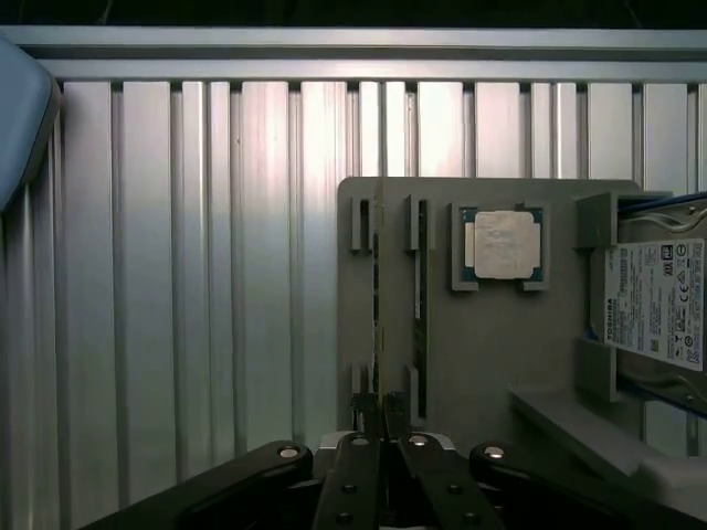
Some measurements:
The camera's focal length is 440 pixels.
**Kindly provide the distance between pixel 190,167 and the point near 378,299.**
15.4 centimetres

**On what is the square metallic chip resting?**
The chip is resting on a grey fixture, between raised brackets.

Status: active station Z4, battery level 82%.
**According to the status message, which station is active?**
The active station is Z4.

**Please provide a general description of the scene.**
A ridged metallic surface is seen from above, with a grey fixture carrying computer components on its right side. Black gripper fingers extend into view from the bottom, and part of a rounded blue-grey object appears at the upper left.

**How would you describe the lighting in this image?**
Uneven, with bright reflections and darker edges.

